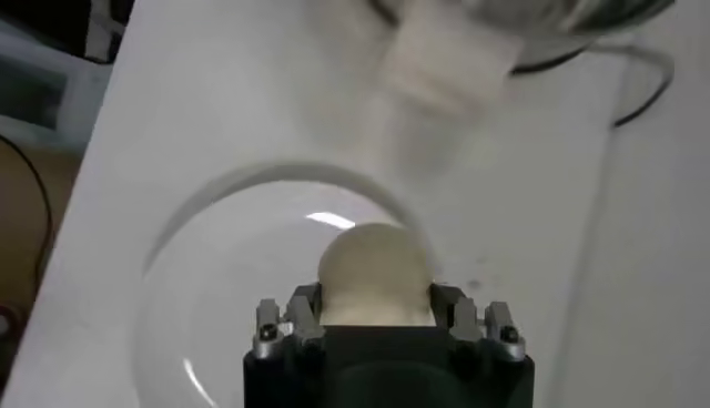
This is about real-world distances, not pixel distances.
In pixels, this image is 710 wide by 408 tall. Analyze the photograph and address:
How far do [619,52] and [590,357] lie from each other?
399mm

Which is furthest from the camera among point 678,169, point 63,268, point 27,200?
point 27,200

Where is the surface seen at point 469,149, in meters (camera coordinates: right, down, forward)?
(0.130, -0.066, 0.425)

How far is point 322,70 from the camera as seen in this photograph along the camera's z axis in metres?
0.386

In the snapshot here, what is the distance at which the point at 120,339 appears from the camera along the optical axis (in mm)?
344

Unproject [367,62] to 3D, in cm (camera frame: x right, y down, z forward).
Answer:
(0.9, -15.6, 39.6)

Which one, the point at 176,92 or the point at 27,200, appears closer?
the point at 176,92

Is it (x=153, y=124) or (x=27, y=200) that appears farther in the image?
(x=27, y=200)

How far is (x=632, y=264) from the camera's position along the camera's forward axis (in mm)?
479

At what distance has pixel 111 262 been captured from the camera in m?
0.342

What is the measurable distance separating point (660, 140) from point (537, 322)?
300 mm

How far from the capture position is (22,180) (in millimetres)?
874

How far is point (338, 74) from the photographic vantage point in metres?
0.390

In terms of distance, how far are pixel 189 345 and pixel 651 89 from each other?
644 mm

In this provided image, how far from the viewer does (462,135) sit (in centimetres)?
42.3

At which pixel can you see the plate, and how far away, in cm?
(223, 288), 35.8 cm

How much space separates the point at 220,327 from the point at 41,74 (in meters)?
0.770

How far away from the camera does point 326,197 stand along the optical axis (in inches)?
14.72
